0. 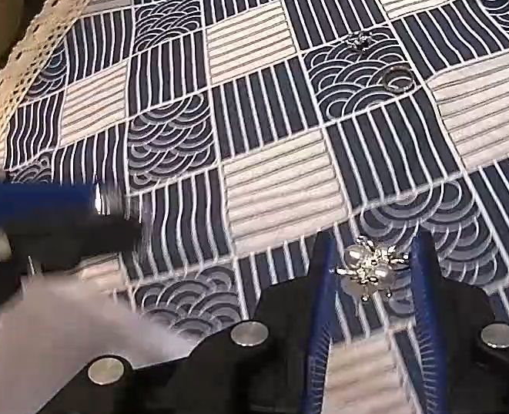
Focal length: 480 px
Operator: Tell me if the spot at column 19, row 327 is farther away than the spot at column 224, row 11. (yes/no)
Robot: no
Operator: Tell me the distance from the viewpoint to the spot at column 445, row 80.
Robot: approximately 29.7 cm
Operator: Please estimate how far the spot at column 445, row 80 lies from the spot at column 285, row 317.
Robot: approximately 26.2 cm
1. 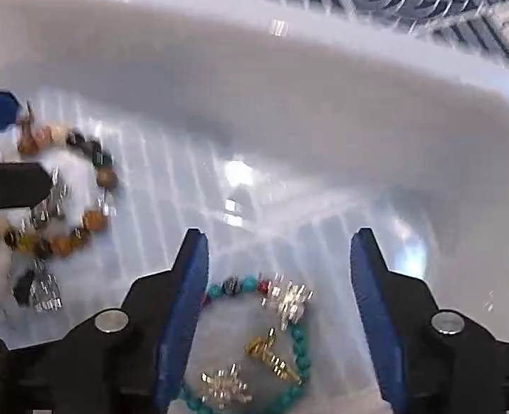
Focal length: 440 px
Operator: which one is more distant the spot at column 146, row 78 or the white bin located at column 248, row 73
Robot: the spot at column 146, row 78
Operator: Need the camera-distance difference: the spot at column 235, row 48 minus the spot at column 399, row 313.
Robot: approximately 5.5 cm
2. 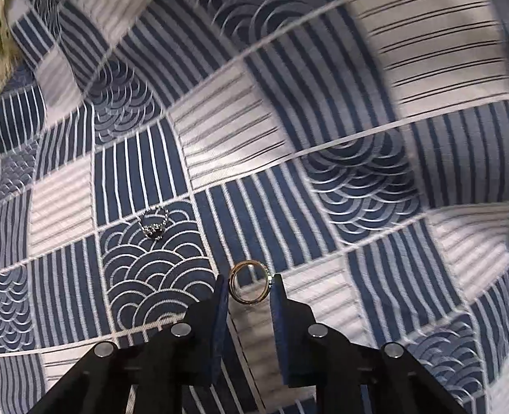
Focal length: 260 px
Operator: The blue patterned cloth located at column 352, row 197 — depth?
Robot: approximately 16.1 cm
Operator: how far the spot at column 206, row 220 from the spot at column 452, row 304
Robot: approximately 17.9 cm
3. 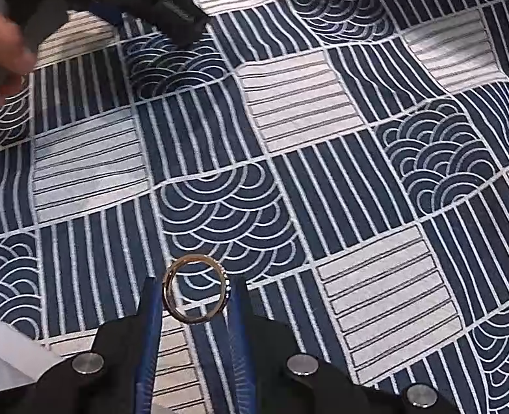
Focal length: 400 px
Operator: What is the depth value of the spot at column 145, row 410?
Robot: approximately 7.5 cm
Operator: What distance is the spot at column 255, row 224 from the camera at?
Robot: approximately 23.0 cm
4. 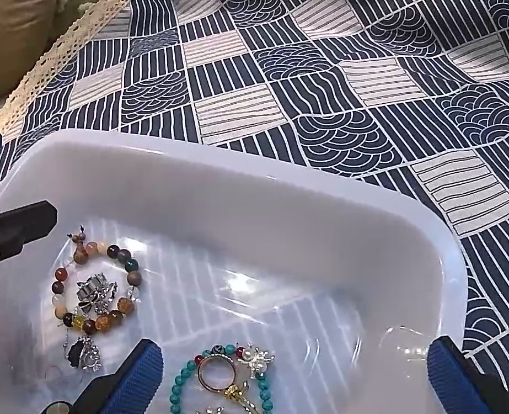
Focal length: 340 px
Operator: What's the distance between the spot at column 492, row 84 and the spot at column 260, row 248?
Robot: approximately 30.8 cm
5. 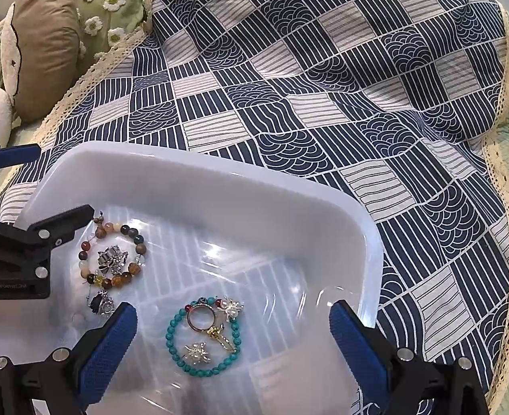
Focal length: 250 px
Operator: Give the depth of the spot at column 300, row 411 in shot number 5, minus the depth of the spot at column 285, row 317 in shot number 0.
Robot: 3.9 cm
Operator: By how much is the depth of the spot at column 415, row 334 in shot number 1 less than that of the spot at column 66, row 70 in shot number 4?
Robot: 32.3 cm
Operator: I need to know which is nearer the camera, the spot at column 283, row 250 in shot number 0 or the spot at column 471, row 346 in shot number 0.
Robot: the spot at column 471, row 346 in shot number 0
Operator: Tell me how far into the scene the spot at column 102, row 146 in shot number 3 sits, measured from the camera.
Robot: approximately 24.8 cm
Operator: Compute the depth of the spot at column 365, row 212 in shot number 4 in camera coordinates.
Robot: approximately 14.5 cm
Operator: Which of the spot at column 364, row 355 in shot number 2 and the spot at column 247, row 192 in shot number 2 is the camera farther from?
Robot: the spot at column 247, row 192 in shot number 2
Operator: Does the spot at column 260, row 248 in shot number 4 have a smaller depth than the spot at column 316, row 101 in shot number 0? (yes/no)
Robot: yes
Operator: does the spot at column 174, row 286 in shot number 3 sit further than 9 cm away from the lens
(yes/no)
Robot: yes
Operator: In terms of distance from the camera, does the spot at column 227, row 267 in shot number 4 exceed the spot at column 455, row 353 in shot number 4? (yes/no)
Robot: yes
